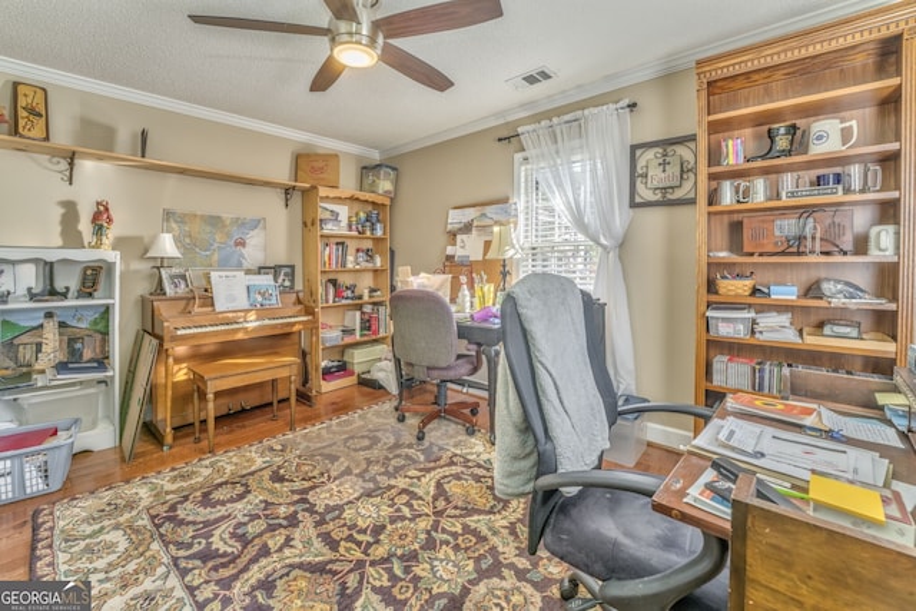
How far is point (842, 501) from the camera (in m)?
0.69
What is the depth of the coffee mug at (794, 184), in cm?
217.0
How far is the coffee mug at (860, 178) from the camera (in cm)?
196.9
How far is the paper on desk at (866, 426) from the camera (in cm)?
112.9
